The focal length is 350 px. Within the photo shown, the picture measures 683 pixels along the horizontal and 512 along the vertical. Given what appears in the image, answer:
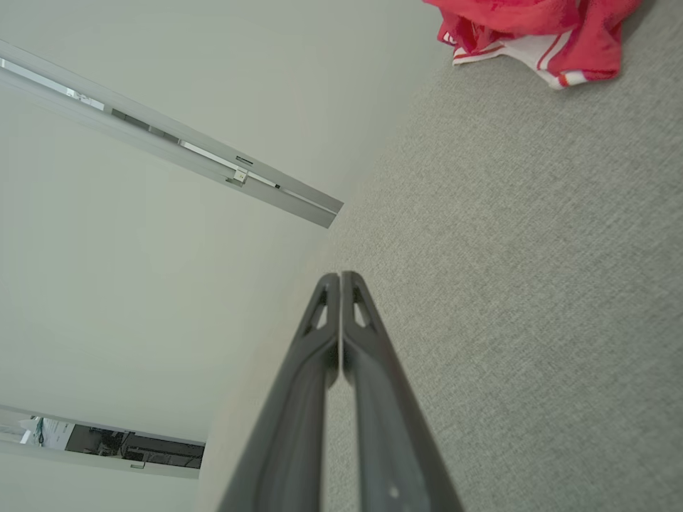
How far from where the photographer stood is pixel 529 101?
22.1cm

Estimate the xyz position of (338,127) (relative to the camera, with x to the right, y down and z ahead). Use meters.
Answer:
(-0.006, -0.260, 0.714)

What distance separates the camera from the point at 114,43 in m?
0.578

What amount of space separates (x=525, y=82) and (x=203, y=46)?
1.897 feet

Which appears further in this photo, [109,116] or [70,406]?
[70,406]

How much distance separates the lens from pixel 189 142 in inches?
27.05

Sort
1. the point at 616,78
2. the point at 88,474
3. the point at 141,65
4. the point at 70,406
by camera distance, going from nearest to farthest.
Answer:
the point at 616,78 → the point at 141,65 → the point at 88,474 → the point at 70,406

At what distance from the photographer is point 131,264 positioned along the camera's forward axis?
0.818m

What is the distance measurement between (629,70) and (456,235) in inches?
4.67

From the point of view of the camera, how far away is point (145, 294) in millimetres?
867

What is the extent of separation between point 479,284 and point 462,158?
0.102 m

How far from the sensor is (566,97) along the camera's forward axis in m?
0.196

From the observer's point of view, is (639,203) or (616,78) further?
(616,78)

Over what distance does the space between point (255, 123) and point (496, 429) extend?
668mm

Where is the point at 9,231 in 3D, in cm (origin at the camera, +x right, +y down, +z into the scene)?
(-73.4, -5.4, 72.8)

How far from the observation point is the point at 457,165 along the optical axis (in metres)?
0.259

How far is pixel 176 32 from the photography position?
58.3 centimetres
